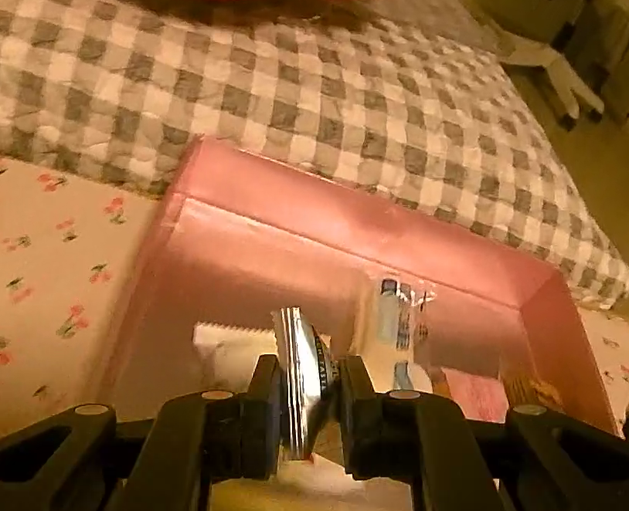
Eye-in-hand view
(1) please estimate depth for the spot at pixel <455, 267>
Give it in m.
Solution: Maybe 0.368 meters.
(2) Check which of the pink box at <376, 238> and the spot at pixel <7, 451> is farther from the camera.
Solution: I think the pink box at <376, 238>.
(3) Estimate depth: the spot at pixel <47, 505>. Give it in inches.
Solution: Depth: 2.5 inches.
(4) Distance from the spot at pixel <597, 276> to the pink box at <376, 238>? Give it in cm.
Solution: Estimated: 21.4 centimeters.
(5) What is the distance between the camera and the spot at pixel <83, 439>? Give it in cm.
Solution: Somewhere near 8.3 centimeters.
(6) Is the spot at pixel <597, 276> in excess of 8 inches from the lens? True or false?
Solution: True
